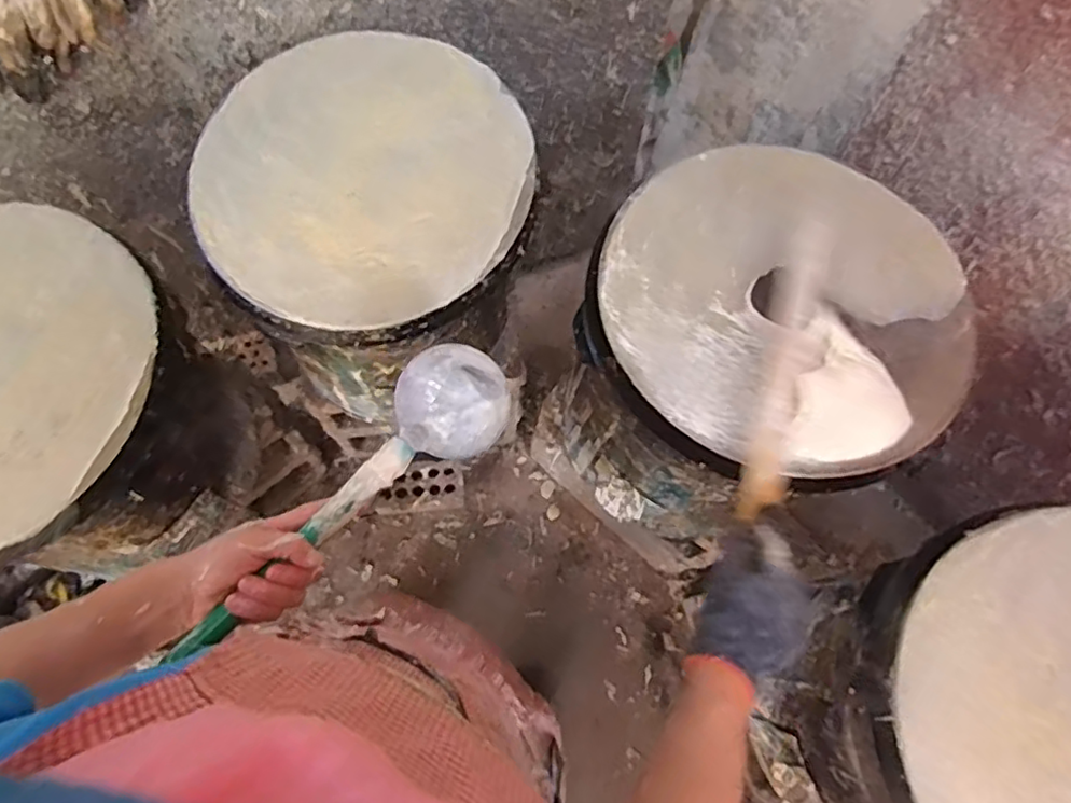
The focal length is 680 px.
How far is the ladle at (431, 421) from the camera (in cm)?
53.6
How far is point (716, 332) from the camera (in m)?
0.673
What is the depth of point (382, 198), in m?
0.756
